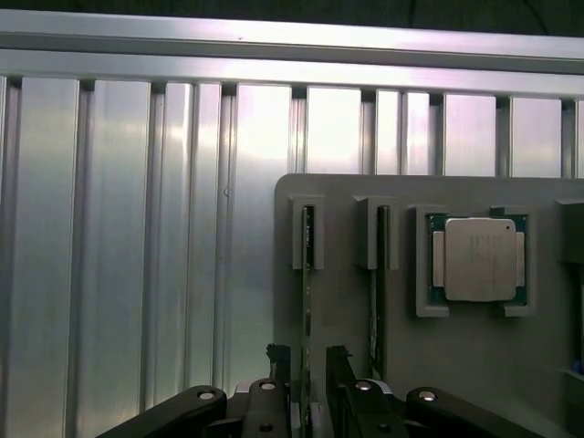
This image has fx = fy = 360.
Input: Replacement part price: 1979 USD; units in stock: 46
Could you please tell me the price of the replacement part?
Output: 1979 USD
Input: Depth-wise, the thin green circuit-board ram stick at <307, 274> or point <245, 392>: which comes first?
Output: Point <245, 392>.
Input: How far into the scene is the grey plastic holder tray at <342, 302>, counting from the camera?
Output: 19.4cm.
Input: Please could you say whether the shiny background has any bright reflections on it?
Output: Yes, bright glare near the top
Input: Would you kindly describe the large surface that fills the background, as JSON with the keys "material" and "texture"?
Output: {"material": "metal", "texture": "ribbed"}
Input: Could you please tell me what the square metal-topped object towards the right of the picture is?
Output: A computer processor (CPU)
